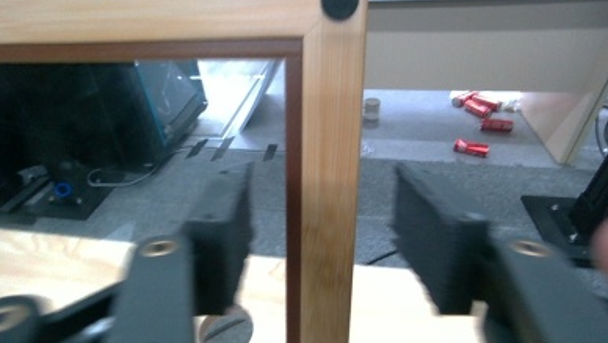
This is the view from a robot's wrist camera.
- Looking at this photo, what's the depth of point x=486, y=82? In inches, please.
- Maybe 51.1 inches.
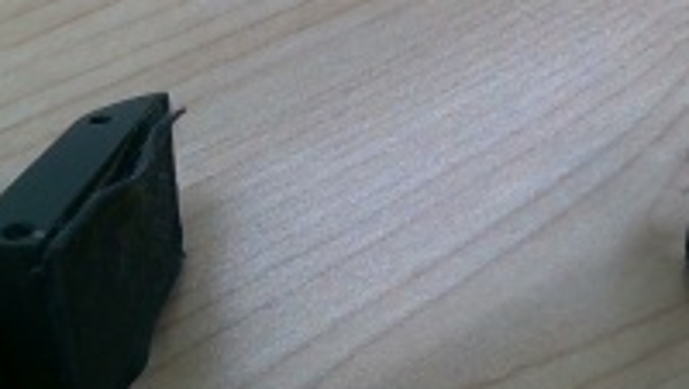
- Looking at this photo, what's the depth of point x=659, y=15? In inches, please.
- Maybe 4.9 inches.
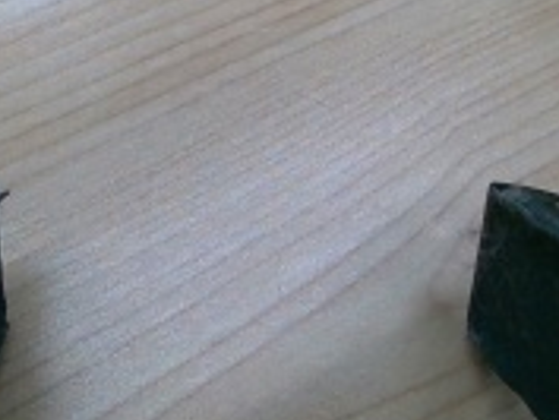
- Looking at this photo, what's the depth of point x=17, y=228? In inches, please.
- Maybe 4.3 inches.
